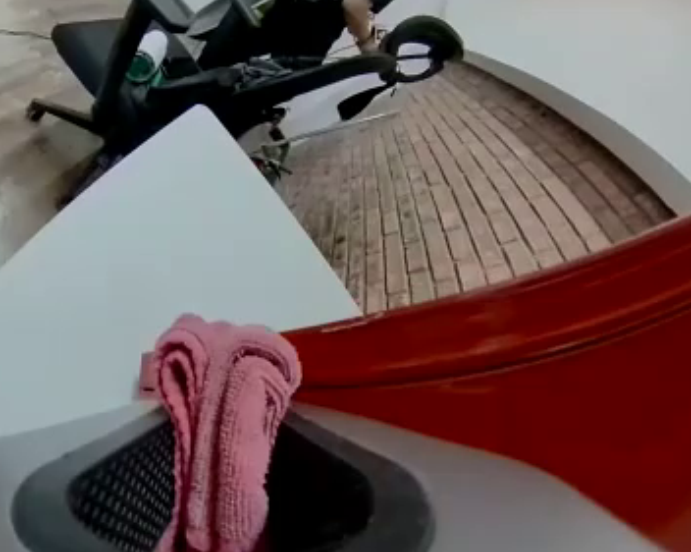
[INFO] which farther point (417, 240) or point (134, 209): Point (417, 240)
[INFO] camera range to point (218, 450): 7.2 cm
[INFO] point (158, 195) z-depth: 22.5 cm
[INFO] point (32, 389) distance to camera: 10.2 cm
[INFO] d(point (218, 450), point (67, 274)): 16.7 cm
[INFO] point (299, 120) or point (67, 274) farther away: Point (299, 120)
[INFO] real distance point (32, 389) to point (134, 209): 16.2 cm
